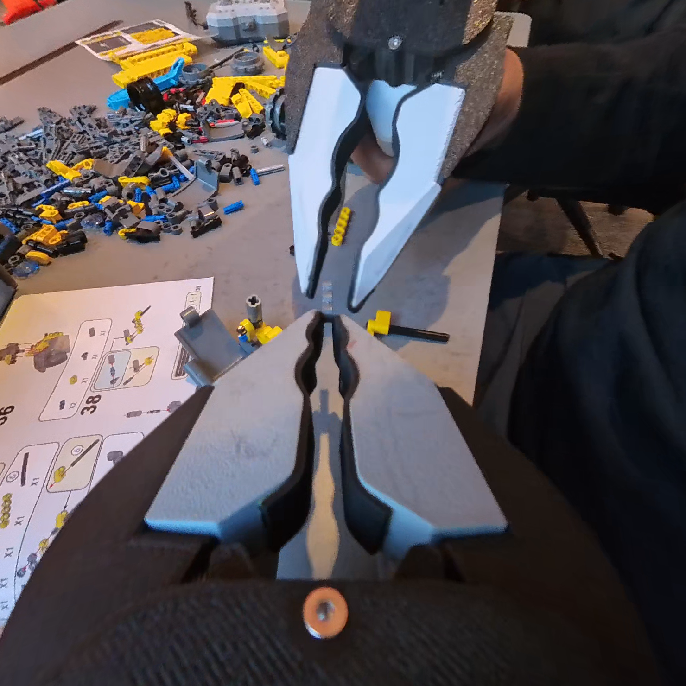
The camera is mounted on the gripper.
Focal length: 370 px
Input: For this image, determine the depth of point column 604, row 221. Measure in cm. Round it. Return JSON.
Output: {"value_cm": 134}
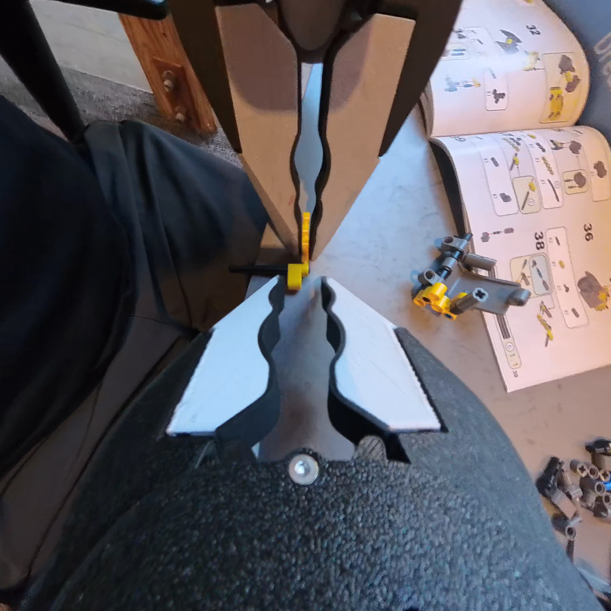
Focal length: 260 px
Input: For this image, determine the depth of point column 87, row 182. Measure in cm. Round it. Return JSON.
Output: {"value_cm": 21}
